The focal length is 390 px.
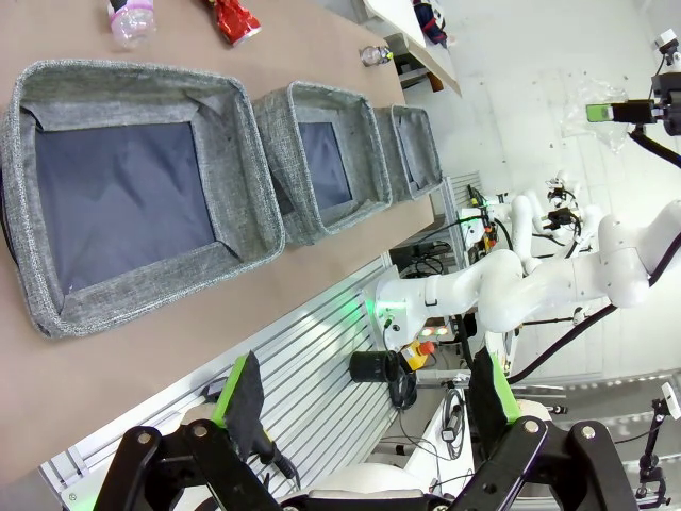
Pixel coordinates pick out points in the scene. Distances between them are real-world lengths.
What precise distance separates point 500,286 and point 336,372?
1.426 ft

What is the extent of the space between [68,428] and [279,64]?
619 millimetres

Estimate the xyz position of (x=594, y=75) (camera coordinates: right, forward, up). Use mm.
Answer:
(2233, 2666, 1668)

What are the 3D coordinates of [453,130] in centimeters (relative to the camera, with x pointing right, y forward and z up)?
(105.5, 350.9, 126.8)

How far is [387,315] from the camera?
1.033 m

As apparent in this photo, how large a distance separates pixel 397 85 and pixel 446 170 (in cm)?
275.4

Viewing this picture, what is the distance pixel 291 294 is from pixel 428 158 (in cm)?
66.2

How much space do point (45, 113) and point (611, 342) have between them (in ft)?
14.421

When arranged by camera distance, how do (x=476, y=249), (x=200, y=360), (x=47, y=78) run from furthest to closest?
1. (x=476, y=249)
2. (x=200, y=360)
3. (x=47, y=78)

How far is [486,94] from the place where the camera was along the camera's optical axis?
10.608 ft

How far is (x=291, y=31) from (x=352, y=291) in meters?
0.639

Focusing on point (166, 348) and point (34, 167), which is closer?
point (34, 167)

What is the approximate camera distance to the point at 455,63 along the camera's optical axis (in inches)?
128.39

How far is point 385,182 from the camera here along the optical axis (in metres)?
0.737

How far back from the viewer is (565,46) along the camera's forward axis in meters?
2.704

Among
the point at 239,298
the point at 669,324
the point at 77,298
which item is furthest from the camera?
the point at 669,324

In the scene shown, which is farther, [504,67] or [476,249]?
[504,67]

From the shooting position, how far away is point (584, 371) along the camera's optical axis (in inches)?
138.73

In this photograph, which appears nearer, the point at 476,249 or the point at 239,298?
the point at 239,298

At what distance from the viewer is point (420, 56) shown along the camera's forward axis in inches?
76.20

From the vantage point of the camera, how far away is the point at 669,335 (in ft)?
9.643

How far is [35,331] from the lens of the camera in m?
0.259

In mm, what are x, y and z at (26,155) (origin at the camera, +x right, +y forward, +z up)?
(-286, 252, 95)
